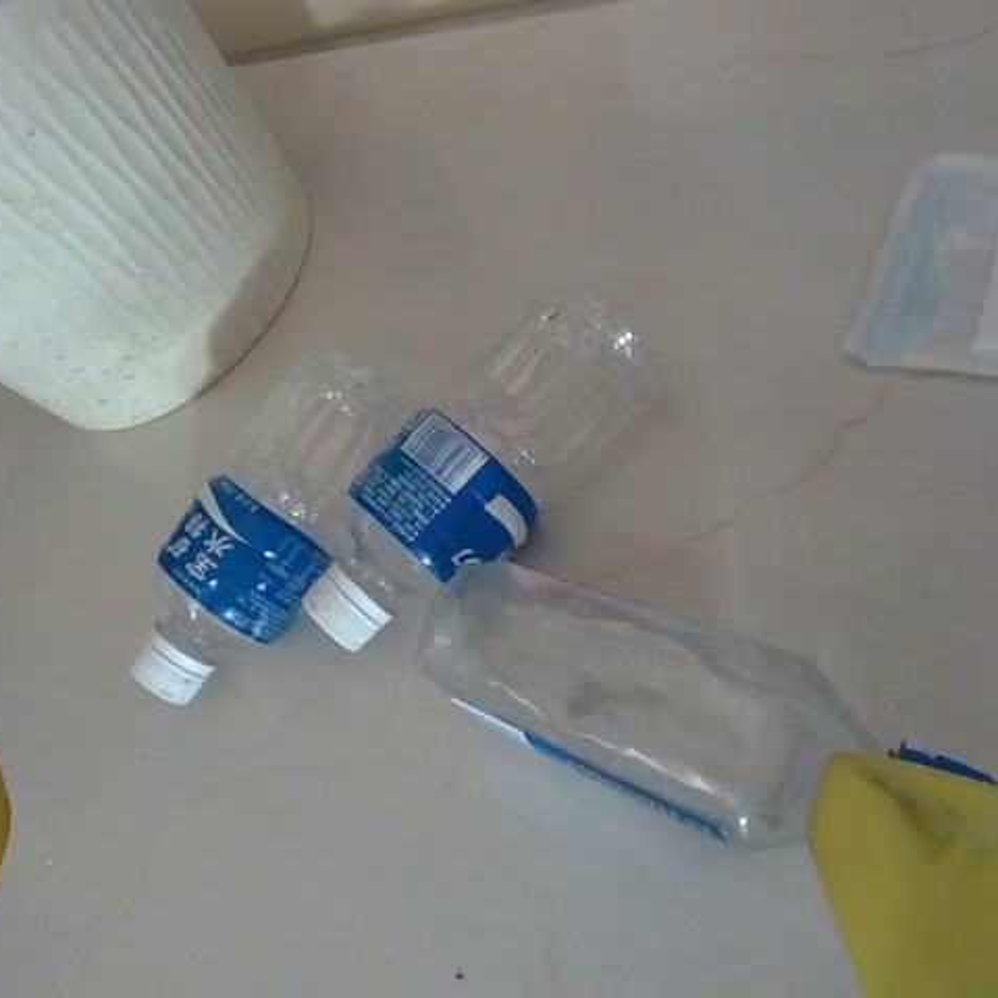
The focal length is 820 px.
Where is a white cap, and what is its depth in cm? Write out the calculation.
Location: (167, 674)
Edges: (139, 652), (196, 689)
Apparent size = √((196 - 139)² + (689 - 652)²) = 68 px
Actual size ≈ 2.9 cm
Distance from the camera = focal length · actual size / apparent size = 820 · 2.9 / 68 = 35.0 cm
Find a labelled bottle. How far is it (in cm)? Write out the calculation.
Location: (242, 560)
Edges: (157, 695), (366, 370)
Apparent size = √((366 - 157)² + (695 - 370)²) = 386 px
Actual size ≈ 16.0 cm
Distance from the camera = focal length · actual size / apparent size = 820 · 16.0 / 386 = 34.0 cm
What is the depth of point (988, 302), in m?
0.28
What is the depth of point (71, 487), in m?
0.49
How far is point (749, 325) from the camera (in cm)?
32.9
